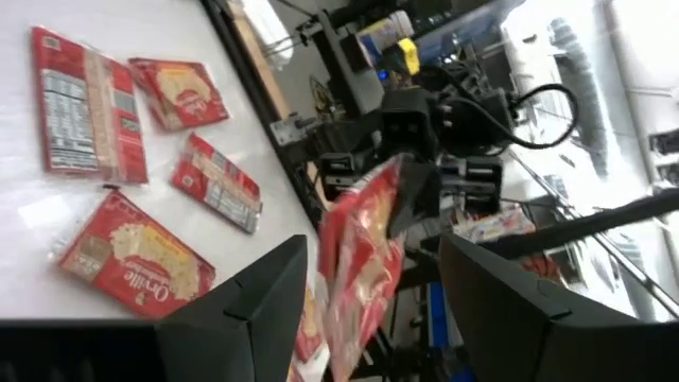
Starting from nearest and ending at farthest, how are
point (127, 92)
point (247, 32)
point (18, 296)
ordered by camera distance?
point (18, 296)
point (127, 92)
point (247, 32)

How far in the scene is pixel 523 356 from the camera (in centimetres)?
6.6

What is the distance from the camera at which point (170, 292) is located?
37.6 cm

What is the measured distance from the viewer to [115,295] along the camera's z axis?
12.65 inches

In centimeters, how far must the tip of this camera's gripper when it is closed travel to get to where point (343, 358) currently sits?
10.4

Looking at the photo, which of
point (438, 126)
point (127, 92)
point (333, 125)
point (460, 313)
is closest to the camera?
point (460, 313)

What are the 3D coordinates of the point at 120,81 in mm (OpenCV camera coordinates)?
(-269, -137, 413)

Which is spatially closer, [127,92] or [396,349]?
[127,92]

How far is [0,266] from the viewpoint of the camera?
264 mm

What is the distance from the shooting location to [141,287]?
348mm

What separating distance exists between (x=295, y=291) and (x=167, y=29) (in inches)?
23.78

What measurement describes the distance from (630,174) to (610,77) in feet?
3.332

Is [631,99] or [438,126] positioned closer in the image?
[438,126]

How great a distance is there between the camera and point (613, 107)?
346.4 centimetres

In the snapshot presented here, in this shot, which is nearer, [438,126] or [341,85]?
[438,126]

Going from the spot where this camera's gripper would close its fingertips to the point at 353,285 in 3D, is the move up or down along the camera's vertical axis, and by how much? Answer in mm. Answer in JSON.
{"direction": "down", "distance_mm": 32}

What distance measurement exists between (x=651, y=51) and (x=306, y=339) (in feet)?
13.340

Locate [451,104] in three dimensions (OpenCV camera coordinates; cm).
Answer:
(11.7, -9.6, 36.6)

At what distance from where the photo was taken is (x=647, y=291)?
9.923ft

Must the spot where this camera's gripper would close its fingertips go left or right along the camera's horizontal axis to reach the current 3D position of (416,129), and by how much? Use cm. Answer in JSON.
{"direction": "right", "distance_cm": 6.0}

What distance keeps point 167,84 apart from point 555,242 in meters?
0.735

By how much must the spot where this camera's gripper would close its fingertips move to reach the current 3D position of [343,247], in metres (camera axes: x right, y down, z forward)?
(-0.010, 0.008, 0.068)

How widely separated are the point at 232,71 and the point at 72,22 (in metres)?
0.311

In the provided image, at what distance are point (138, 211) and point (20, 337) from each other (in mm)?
395

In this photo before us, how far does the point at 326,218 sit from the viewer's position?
6.99 inches

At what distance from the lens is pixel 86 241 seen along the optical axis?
31.8 cm

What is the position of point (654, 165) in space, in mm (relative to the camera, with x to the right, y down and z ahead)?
(3052, -288, 3326)
